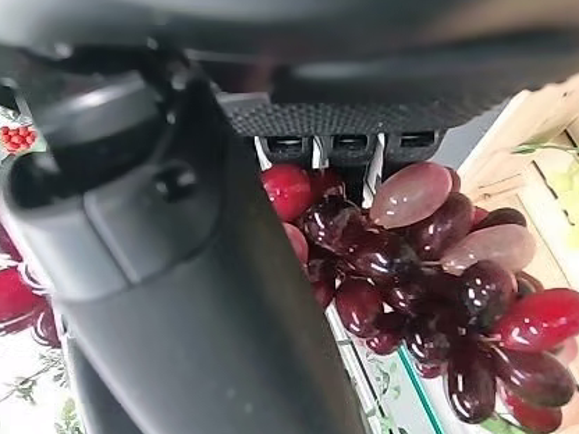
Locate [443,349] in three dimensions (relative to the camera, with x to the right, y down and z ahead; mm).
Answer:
(46, 40, 120)

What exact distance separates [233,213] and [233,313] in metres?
0.01

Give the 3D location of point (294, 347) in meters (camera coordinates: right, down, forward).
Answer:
(0.001, 0.023, 0.070)

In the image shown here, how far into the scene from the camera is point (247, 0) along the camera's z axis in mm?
47

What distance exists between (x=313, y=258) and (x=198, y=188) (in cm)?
8.4

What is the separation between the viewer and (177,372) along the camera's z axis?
0.06 meters

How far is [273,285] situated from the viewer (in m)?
0.07

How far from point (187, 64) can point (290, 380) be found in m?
0.05

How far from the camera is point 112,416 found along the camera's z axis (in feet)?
0.53

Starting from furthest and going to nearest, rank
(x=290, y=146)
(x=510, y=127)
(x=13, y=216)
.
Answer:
(x=510, y=127), (x=290, y=146), (x=13, y=216)

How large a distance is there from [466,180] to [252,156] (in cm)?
43.4

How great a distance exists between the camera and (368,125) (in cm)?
8.5

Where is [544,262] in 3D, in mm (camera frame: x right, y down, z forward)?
(303, 54, 489)

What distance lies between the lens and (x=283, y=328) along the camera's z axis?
6.9cm

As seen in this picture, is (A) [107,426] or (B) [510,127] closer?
(A) [107,426]

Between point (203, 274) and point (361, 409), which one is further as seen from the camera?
point (361, 409)

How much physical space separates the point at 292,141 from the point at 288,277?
0.192ft

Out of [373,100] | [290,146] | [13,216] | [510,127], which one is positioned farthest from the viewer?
[510,127]

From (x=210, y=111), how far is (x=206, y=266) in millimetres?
21

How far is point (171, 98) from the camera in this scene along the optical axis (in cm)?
5.5

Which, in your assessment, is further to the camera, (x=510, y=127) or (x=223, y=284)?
(x=510, y=127)

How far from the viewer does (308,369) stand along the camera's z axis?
2.87 inches

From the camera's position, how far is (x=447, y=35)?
52 millimetres
